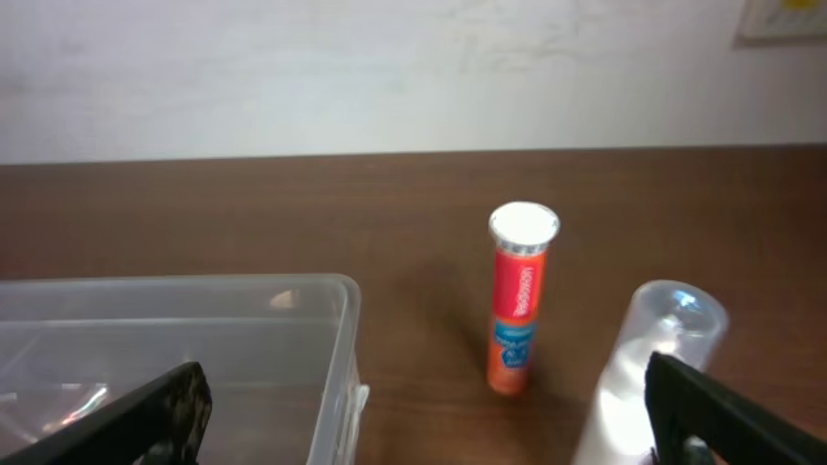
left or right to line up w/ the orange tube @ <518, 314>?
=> right
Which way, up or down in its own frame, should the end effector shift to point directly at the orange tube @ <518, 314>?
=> down
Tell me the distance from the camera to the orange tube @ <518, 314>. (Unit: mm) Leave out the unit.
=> 239
